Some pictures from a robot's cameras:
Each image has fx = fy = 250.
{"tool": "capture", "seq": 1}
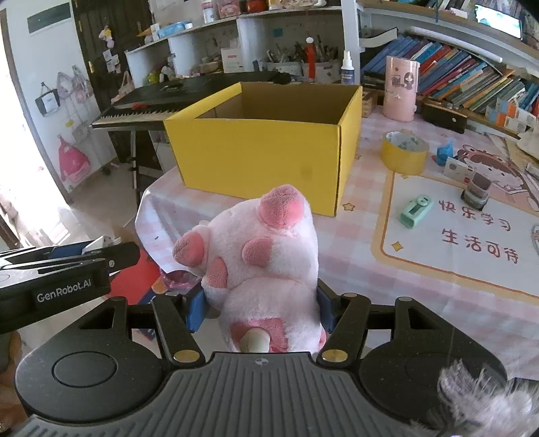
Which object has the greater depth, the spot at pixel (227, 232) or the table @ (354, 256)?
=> the table @ (354, 256)
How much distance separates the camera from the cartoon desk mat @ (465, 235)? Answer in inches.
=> ~9.5 inches
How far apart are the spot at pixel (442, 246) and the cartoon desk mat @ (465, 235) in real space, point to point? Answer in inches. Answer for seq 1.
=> ~1.9 inches
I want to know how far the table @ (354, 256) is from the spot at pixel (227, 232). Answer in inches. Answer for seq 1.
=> ~6.9 inches
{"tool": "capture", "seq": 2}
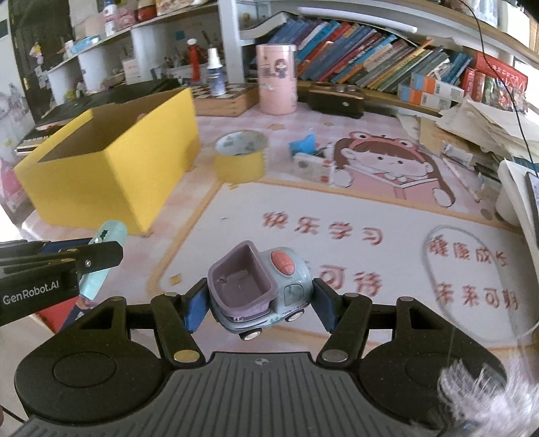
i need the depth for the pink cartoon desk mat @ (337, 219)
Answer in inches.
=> ~11.0 inches
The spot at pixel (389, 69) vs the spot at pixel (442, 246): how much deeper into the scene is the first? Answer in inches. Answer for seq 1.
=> ~8.6 inches
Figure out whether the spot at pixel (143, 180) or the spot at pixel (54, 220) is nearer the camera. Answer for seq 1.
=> the spot at pixel (143, 180)
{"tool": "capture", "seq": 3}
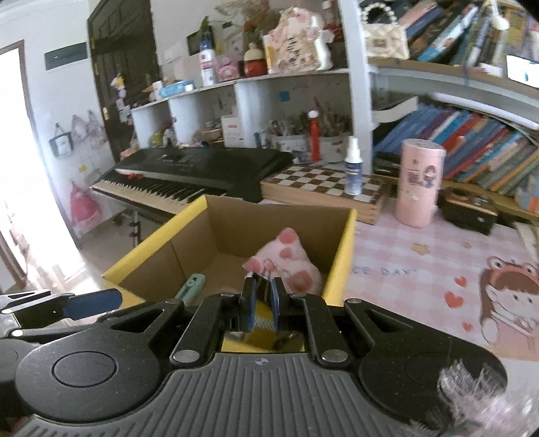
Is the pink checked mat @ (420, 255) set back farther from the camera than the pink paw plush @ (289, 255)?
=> yes
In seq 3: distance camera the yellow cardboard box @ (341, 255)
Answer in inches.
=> ~9.0 inches
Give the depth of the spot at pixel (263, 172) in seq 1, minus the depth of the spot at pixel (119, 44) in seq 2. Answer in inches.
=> -22.1 inches
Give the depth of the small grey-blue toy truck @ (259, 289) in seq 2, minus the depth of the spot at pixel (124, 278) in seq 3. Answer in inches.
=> -6.0 inches
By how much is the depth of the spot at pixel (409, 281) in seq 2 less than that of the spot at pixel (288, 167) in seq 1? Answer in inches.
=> 2.5 inches
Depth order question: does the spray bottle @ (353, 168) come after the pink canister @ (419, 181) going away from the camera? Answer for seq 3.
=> yes
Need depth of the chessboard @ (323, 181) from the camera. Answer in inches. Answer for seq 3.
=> ~21.8 inches
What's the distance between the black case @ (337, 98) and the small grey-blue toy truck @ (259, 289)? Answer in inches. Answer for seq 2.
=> ~20.0 inches
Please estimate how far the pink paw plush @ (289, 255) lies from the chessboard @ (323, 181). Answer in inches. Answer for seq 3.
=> ~11.7 inches
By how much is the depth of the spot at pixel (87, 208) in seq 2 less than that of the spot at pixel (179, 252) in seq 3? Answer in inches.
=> 3.8 inches
